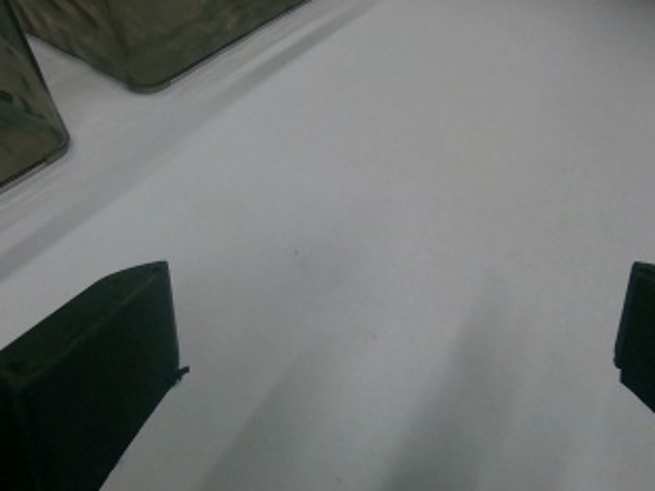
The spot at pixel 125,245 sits 15.4 centimeters from the camera.
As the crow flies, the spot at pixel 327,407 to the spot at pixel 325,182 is 8.7 centimeters.
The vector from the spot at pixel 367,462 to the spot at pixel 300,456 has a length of 1.7 centimeters.
